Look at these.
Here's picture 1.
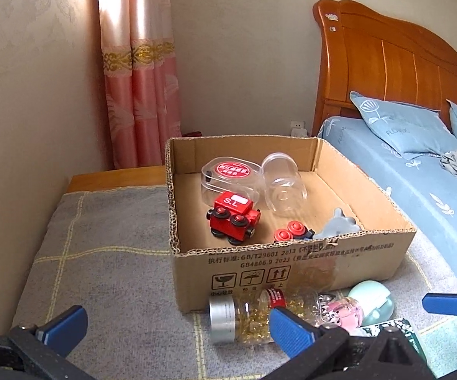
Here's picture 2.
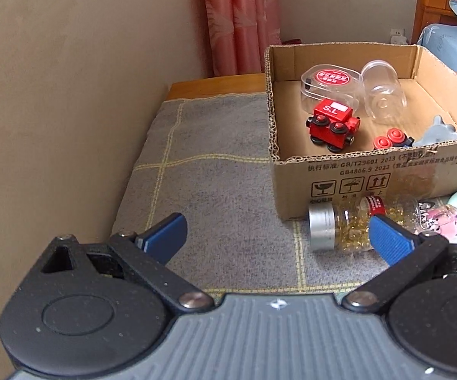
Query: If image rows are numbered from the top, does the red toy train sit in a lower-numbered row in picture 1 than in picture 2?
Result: No
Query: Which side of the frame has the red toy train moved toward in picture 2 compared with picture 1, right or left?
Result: Right
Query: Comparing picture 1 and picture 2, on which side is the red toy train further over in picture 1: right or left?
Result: Left
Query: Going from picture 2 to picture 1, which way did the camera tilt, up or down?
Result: Up
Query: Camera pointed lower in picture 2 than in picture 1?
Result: Yes
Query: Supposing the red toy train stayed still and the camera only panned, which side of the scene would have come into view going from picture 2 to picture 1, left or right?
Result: Right
